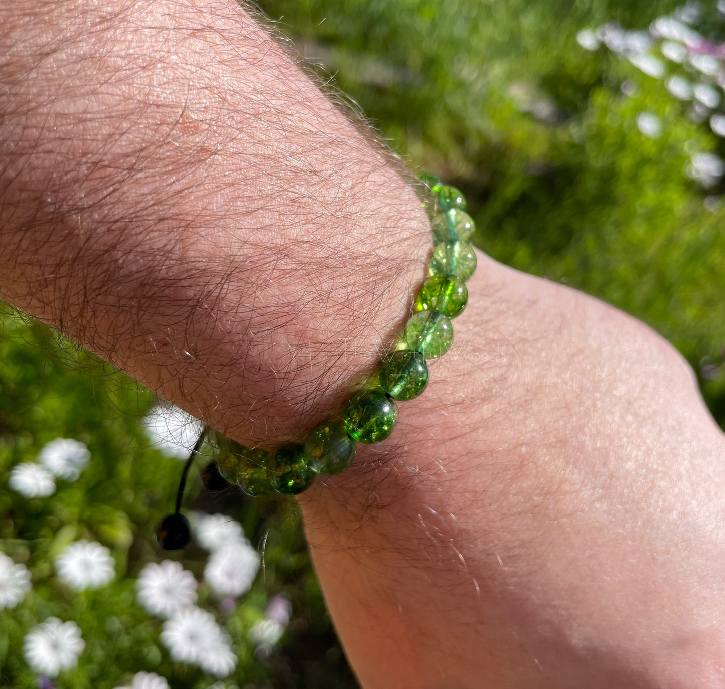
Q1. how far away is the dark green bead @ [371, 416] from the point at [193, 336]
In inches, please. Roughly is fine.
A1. 1 inch.

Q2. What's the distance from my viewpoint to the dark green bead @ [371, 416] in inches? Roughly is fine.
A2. 6 inches.

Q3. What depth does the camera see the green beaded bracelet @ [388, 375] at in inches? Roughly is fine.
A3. 6 inches.

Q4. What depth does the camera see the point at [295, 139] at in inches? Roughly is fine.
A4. 6 inches.

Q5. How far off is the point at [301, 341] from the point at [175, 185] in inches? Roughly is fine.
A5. 1 inch.

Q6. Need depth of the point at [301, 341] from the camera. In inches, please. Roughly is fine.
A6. 6 inches.

